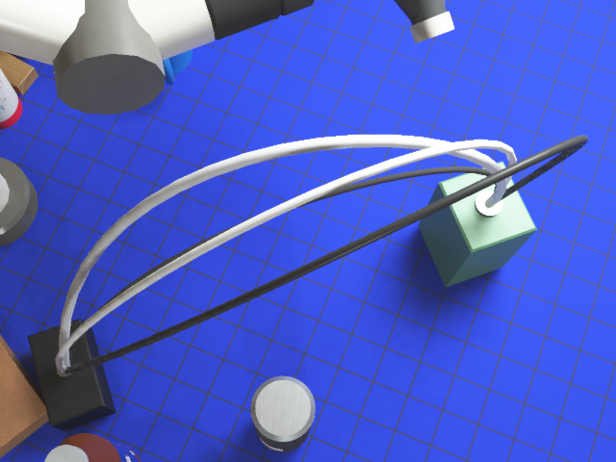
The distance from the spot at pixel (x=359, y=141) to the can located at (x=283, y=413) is 239mm.
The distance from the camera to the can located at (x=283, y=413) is 599mm.
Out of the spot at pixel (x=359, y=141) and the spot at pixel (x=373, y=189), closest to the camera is the spot at pixel (x=359, y=141).
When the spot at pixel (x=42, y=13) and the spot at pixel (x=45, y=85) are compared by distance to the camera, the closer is the spot at pixel (x=42, y=13).
